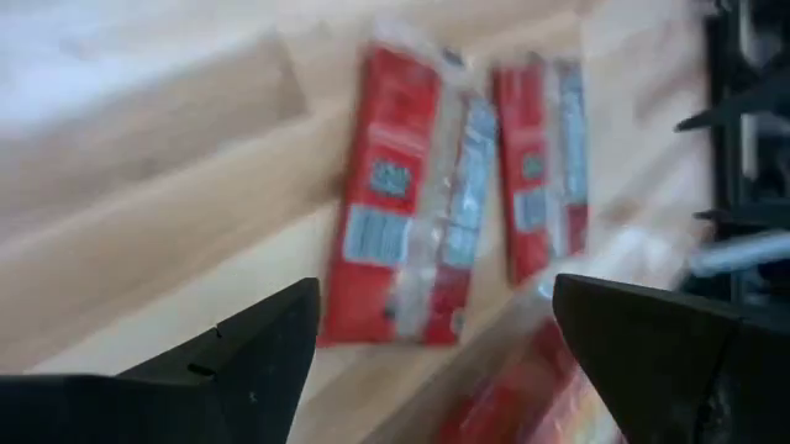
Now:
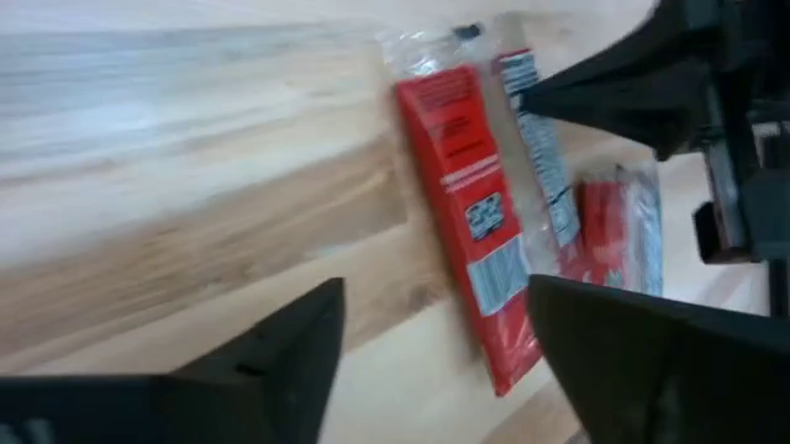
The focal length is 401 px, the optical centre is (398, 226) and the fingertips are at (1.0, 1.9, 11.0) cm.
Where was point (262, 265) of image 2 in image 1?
[165, 160]
